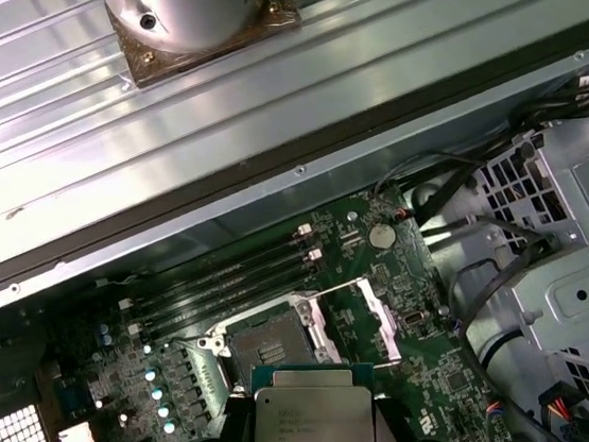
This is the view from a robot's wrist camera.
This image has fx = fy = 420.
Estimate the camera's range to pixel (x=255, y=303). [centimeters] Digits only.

32.5

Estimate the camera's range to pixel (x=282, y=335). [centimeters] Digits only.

32.0

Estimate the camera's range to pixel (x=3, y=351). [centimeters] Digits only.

23.7

